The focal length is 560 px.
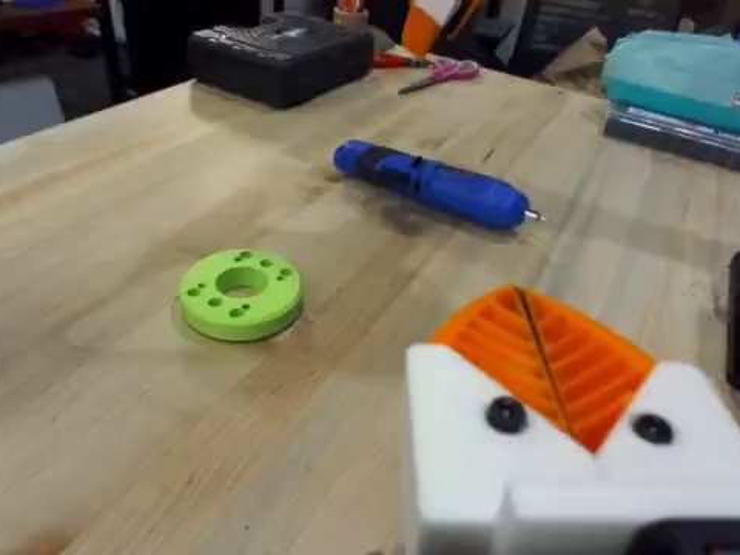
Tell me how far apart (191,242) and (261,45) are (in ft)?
1.218

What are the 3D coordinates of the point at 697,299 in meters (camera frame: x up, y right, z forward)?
(-0.019, 0.284, 0.481)

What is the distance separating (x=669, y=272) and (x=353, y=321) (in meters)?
0.306

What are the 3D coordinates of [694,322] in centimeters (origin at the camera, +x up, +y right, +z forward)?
(-3.7, 26.6, 45.5)

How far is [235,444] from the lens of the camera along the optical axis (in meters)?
0.325

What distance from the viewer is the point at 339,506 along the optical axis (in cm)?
30.1

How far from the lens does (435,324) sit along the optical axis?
0.425 m

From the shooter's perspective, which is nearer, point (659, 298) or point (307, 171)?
point (659, 298)

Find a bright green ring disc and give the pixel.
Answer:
(239, 293)

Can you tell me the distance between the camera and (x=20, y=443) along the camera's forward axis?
1.030 ft

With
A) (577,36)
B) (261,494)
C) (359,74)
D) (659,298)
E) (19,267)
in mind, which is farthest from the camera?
(577,36)

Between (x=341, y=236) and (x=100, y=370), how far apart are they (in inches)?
9.04

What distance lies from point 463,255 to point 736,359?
0.224 meters

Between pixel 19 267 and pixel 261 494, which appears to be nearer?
pixel 261 494

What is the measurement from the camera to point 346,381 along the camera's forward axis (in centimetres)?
37.2

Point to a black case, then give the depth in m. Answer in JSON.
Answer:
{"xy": [278, 56], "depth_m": 0.708}

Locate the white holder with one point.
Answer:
(569, 461)

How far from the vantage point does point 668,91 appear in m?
0.740

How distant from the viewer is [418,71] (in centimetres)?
90.4

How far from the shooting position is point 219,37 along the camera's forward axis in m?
0.746
